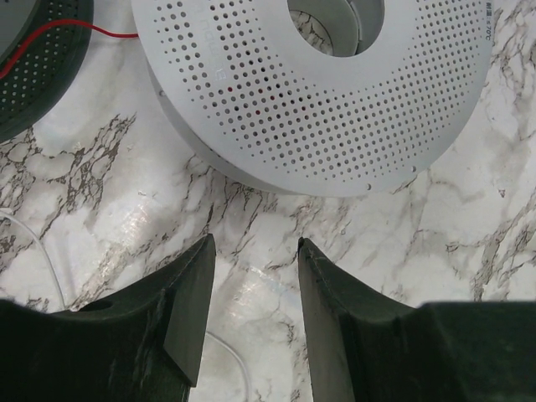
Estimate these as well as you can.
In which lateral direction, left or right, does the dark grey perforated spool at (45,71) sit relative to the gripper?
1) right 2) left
2
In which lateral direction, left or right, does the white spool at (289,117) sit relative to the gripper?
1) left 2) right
2
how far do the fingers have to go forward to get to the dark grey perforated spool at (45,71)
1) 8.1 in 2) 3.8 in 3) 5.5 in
2
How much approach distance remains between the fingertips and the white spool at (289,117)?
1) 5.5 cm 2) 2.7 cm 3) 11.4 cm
1
